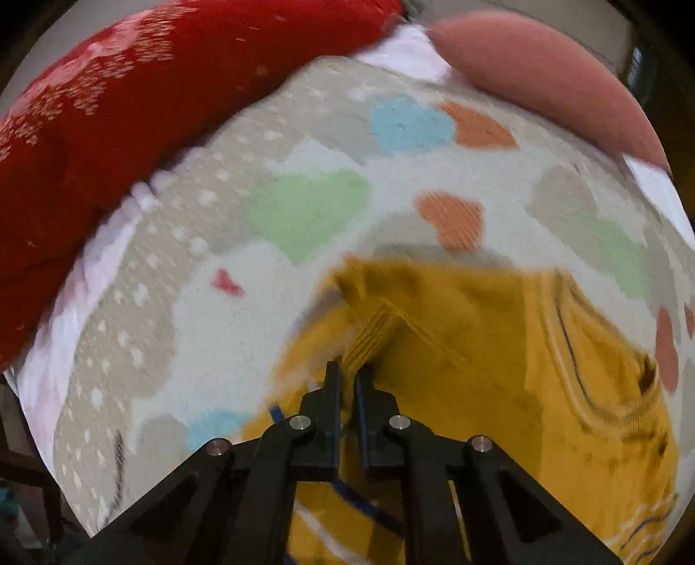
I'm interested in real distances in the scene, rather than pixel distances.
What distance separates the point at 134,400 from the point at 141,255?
0.12 meters

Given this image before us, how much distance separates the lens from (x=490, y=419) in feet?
0.37

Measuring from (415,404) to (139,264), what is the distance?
0.765 ft

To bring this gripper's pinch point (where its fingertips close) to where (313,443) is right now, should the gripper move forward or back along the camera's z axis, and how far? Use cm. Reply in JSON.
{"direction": "back", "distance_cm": 5.7}

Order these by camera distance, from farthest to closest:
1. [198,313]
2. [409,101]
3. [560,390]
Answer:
[409,101] > [198,313] > [560,390]

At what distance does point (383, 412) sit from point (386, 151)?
212 millimetres

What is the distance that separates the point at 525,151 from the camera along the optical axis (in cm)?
20.2

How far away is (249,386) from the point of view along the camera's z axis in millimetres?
141

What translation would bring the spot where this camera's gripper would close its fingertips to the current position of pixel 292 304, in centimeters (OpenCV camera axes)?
(-3.2, -3.3, 3.1)

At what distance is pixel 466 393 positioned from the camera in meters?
0.12

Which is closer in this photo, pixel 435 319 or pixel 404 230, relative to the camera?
pixel 435 319

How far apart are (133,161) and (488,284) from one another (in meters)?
0.36

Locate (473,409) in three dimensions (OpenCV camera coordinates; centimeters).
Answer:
(6.6, 5.6, 11.5)

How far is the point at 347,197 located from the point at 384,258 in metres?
0.06

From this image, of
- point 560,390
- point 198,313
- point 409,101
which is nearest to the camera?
point 560,390

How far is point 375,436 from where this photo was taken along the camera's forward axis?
0.07 meters

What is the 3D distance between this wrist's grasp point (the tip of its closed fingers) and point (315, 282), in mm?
62

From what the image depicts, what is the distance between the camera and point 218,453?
0.06 meters

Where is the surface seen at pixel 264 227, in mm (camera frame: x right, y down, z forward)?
(-57, -53, 184)

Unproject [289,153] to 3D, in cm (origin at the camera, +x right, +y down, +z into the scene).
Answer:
(-4.8, -13.4, 21.5)

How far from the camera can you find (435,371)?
0.12m

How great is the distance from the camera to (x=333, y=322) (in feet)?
0.46

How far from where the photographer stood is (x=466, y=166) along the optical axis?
19.8 centimetres

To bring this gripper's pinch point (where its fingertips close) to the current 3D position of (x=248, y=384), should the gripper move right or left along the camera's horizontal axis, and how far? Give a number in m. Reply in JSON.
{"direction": "left", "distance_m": 0.055}

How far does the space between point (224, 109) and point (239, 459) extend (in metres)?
0.35

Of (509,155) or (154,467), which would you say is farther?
(509,155)

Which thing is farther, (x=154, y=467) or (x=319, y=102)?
(x=319, y=102)
